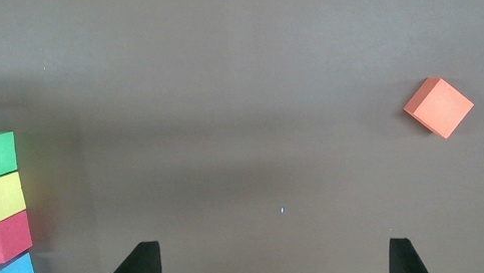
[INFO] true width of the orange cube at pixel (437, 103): 73 millimetres
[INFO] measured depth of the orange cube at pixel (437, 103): 528 millimetres
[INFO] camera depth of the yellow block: 573 millimetres
